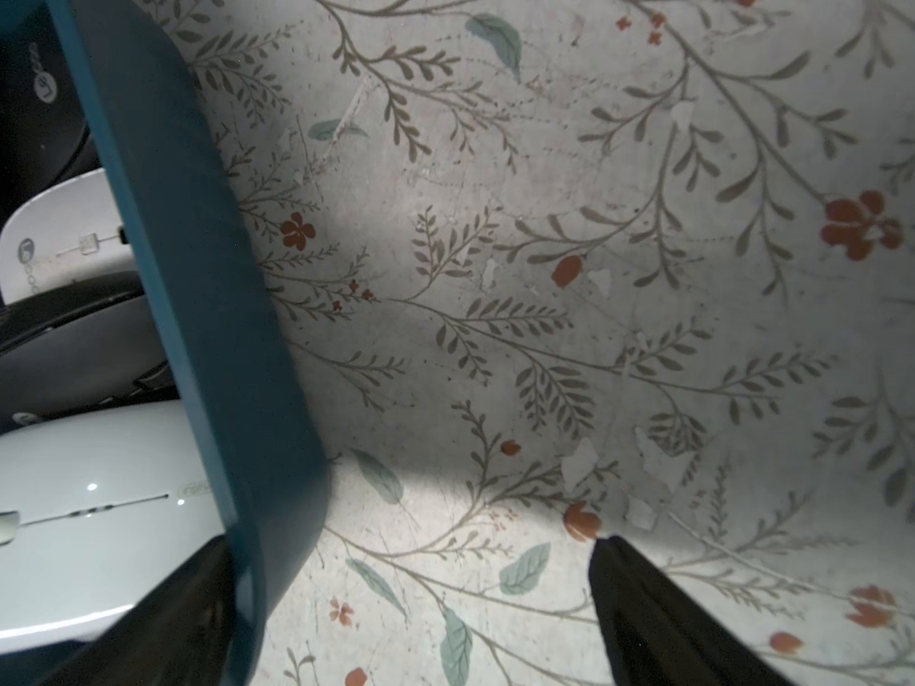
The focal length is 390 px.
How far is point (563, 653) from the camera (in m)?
0.135
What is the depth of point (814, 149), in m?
0.113
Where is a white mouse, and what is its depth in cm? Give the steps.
Position in the image: (74, 511)
Edge pixels: (35, 425), (77, 638)
Apparent span = √((77 - 35)² + (638 - 425)²) = 217 px
True span ≈ 6.2 cm
Depth = focal length × true span / apparent span = 390 × 6.2 / 217 = 11.1 cm
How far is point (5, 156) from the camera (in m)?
0.151
